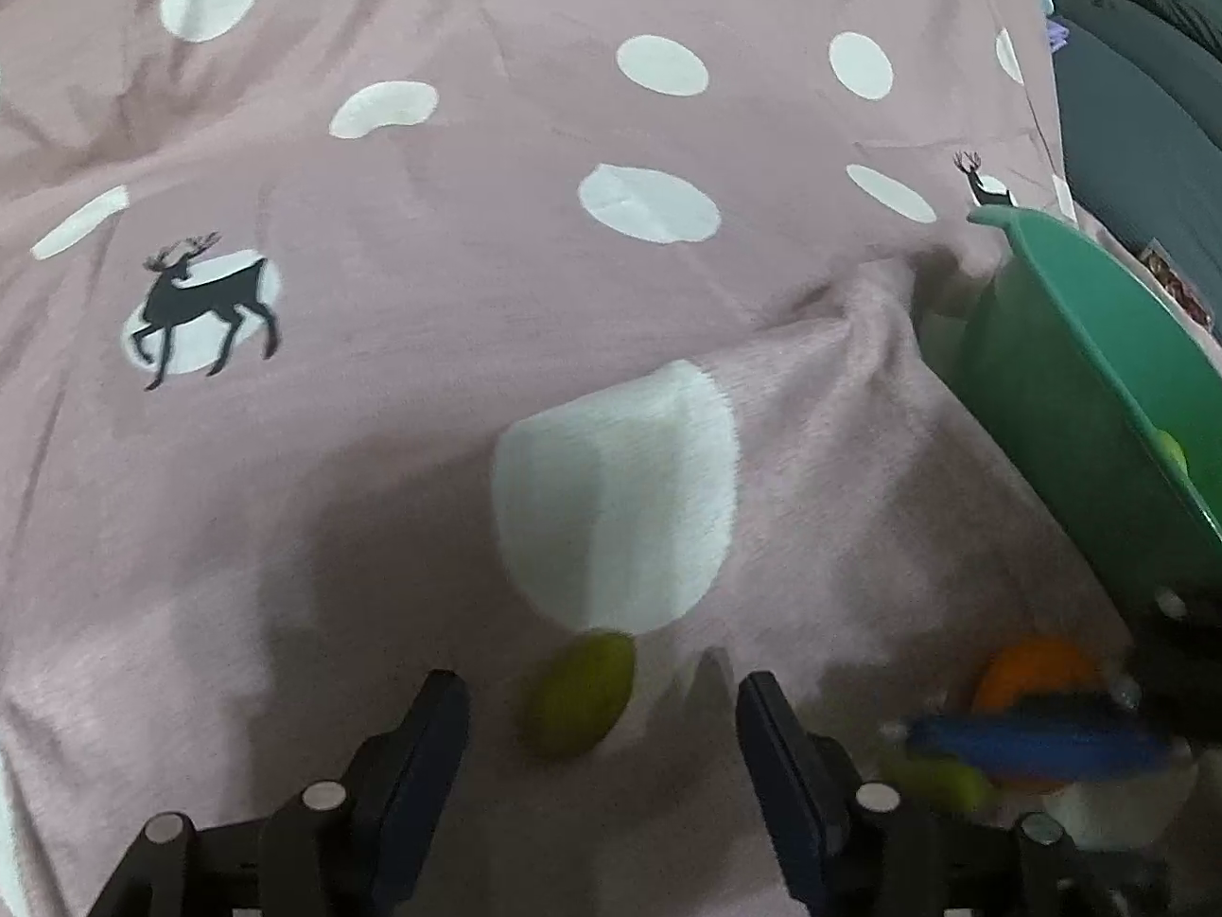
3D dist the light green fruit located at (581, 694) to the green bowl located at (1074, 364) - 16.1 cm
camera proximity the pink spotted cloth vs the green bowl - the green bowl
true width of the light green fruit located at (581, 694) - 1.9 cm
